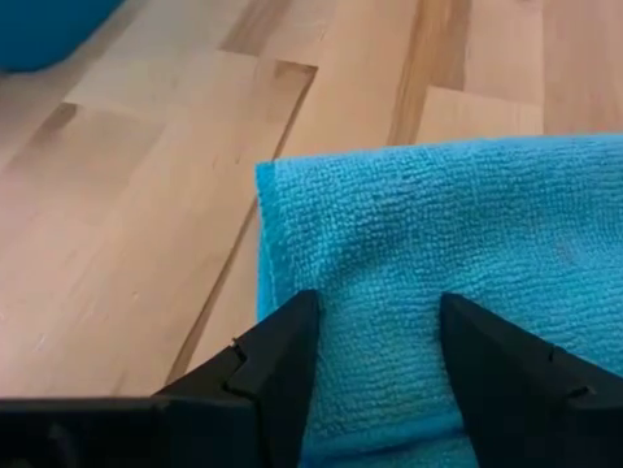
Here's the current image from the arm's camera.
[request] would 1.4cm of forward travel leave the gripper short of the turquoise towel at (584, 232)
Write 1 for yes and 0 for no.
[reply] 1
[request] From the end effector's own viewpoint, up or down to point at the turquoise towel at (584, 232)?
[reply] Shift up.
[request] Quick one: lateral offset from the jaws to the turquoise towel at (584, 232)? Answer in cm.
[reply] 6.4cm to the right, more or less.
